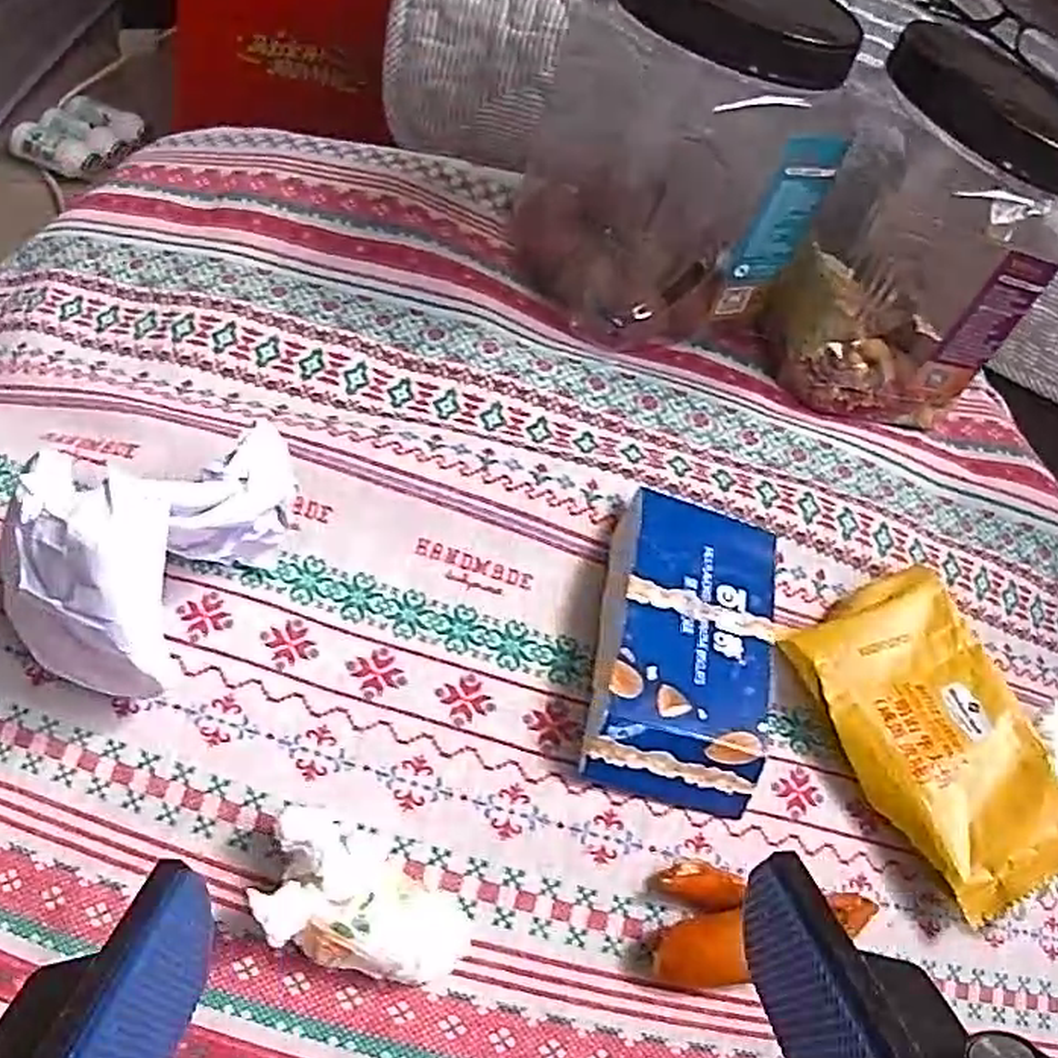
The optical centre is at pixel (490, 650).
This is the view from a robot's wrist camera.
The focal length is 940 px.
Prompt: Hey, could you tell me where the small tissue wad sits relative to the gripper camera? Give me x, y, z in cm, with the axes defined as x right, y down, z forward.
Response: [-2.7, 6.8, 22.7]

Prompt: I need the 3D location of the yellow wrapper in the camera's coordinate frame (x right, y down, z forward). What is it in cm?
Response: [15.4, 3.5, 28.5]

